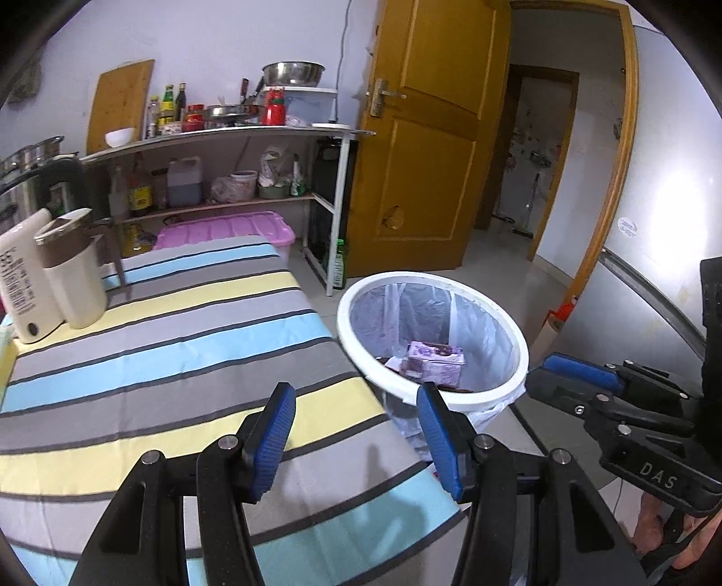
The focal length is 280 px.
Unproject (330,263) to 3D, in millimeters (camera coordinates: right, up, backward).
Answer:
(-119, 219, -1165)

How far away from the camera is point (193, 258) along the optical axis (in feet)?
1.25

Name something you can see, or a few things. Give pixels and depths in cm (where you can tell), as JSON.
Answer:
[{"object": "purple printed carton", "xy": [436, 361], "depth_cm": 34.1}, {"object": "striped table", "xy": [181, 343], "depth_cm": 24.4}, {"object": "white bottle", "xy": [23, 289]}, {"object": "cream jug", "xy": [75, 275]}, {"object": "white bin", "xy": [406, 275], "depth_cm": 41.3}]

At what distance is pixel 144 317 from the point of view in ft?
0.86

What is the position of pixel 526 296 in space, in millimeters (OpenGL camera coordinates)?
(1138, 122, -1621)

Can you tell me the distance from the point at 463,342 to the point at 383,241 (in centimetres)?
102.1

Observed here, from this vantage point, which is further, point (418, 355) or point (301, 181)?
point (301, 181)

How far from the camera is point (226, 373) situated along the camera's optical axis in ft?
0.74

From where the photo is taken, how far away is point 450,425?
0.280 ft

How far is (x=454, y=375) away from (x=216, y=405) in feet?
0.91

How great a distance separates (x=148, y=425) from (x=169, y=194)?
113.8 cm

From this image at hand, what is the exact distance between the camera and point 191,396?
7.83 inches

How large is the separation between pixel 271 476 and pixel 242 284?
309mm

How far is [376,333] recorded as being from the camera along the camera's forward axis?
0.42m

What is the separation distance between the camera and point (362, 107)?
116.2cm

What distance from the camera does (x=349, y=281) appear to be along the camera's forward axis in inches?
53.95

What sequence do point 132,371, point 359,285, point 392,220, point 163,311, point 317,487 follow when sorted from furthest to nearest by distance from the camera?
point 392,220
point 359,285
point 163,311
point 132,371
point 317,487

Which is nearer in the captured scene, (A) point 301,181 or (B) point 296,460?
(B) point 296,460
